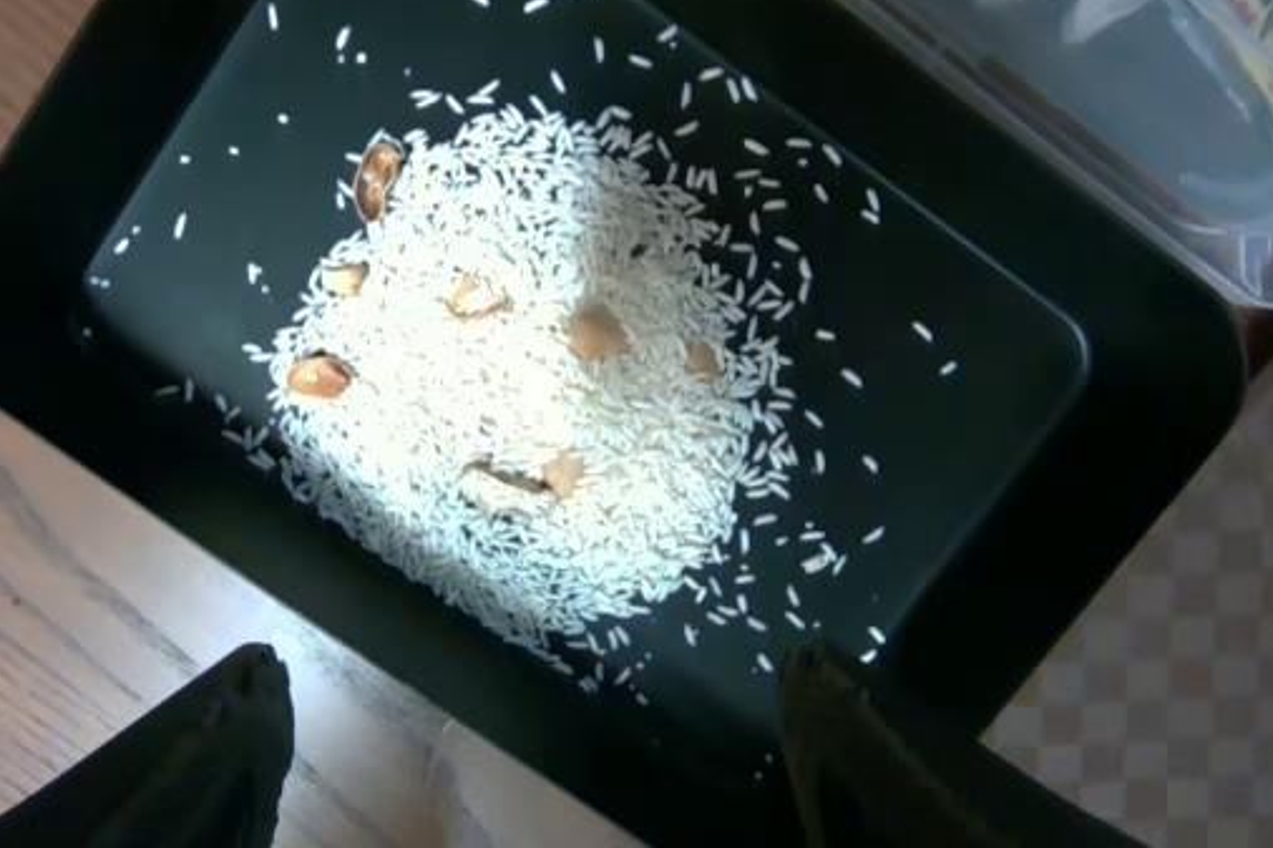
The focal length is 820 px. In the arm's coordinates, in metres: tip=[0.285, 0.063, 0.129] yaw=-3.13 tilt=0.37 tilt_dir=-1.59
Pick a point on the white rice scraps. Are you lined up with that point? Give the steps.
White rice scraps: at (549, 421)
Spot straight below the gripper: (522, 475)
Gap right in the picture ≈ 0.008 m
Gap up in the picture ≈ 0.016 m
Picture right, in the arm's axes = (cos(yaw), sin(yaw)) = (cos(-3.13), sin(-3.13)) = (-1.000, -0.012)
Picture up, in the arm's axes = (-sin(yaw), cos(yaw)) = (0.012, -1.000)
Move = gap right * picture right + gap up * picture up = 0.008 * (-1.000, -0.012) + 0.016 * (0.012, -1.000) = (-0.008, -0.016) m
Target = tip + move = (0.285, 0.063) + (-0.008, -0.016) = (0.277, 0.047) m
Length of the move = sqrt((-0.008)^2 + (-0.016)^2) = 0.018 m
Lined up (within 0.02 m)? 0.018 < 0.02, so yes
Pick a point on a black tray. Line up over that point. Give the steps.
Black tray: at (1080, 469)
Spot straight below the gripper: (522, 475)
Gap right in the picture ≈ 0.152 m
Gap up in the picture ≈ 0.004 m
Picture right, in the arm's axes = (cos(yaw), sin(yaw)) = (cos(-3.13), sin(-3.13)) = (-1.000, -0.012)
Picture up, in the arm's axes = (-sin(yaw), cos(yaw)) = (0.012, -1.000)
Move = gap right * picture right + gap up * picture up = 0.152 * (-1.000, -0.012) + 0.004 * (0.012, -1.000) = (-0.152, -0.006) m
Target = tip + move = (0.285, 0.063) + (-0.152, -0.006) = (0.133, 0.057) m
Length of the move = sqrt((-0.152)^2 + (-0.006)^2) = 0.152 m
Lined up before the move (within 0.02 m)? 0.152 >= 0.02, so no
